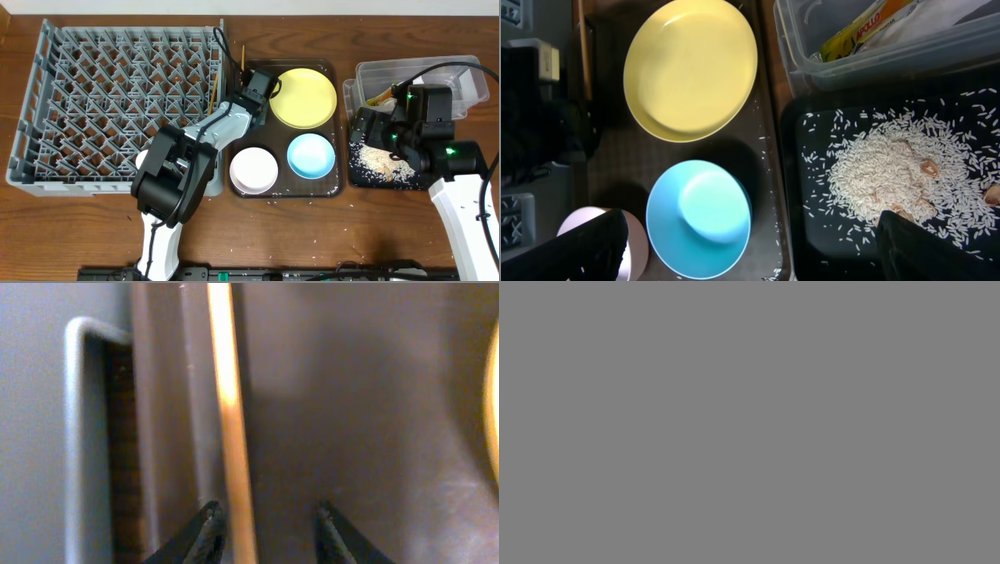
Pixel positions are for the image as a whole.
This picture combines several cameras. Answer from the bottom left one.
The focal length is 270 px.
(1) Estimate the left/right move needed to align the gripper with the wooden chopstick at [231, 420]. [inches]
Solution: left 0.4
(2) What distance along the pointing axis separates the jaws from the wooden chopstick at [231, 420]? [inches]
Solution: 0.6
